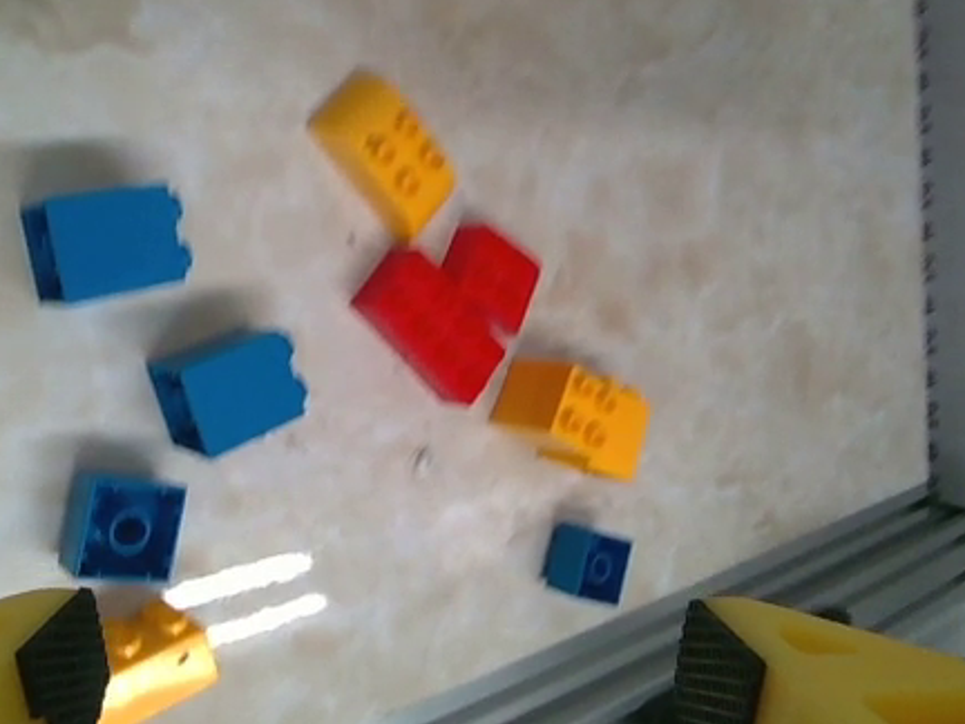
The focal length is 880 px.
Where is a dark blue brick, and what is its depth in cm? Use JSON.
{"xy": [123, 524], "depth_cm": 28.0}
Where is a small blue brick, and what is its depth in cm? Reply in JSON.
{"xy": [588, 559], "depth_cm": 40.4}
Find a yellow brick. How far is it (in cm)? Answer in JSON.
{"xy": [157, 658], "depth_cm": 27.3}
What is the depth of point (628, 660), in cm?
45.2
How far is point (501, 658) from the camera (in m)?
0.399
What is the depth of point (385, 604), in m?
0.362
